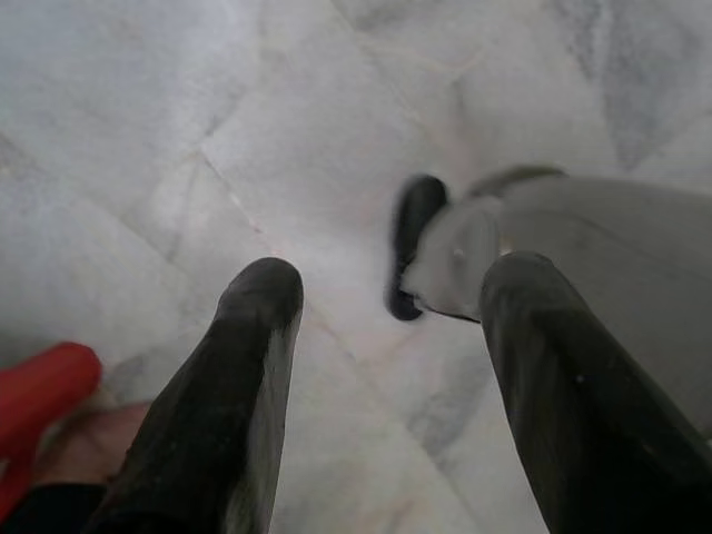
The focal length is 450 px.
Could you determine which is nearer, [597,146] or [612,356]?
[612,356]

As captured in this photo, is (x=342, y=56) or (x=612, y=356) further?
(x=342, y=56)

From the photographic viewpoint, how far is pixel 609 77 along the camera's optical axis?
1.820 feet

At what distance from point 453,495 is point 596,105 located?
1.907ft

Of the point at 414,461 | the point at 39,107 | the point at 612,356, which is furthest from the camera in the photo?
the point at 414,461

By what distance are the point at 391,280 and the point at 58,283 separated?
43.2 centimetres

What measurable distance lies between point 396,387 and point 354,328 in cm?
10.8

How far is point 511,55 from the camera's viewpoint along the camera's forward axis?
0.547 m

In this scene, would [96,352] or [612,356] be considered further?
[96,352]

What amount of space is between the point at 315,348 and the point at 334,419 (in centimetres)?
11.1

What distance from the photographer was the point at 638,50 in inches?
21.49

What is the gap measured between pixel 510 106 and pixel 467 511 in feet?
1.924

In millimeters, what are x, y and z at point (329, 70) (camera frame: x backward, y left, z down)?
(-536, 33, -241)

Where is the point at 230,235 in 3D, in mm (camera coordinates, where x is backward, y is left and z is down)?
(-571, 162, -46)

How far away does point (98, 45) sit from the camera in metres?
0.518

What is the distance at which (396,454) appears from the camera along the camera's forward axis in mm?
657

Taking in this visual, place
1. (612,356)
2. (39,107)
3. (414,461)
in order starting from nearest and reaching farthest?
(612,356) → (39,107) → (414,461)

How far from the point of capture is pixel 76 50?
518 mm

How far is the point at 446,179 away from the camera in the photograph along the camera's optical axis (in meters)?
0.570

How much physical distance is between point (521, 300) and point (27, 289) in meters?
0.669

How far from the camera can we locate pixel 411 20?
0.529m

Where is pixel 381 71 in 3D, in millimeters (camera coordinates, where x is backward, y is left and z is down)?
(-539, -28, -241)

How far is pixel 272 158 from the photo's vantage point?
555 millimetres
